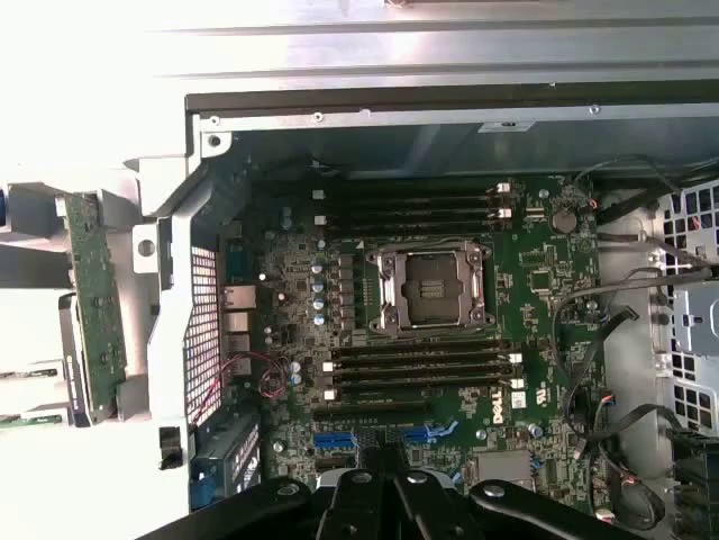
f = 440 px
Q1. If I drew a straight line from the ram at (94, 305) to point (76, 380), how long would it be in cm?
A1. 5.2cm.

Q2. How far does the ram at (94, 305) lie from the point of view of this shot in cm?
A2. 31.1cm.

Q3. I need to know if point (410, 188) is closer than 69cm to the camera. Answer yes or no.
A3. Yes.

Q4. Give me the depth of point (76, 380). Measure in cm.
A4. 29.3cm.

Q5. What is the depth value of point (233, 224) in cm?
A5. 33.6cm.

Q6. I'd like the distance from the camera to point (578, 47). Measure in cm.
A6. 38.9cm.

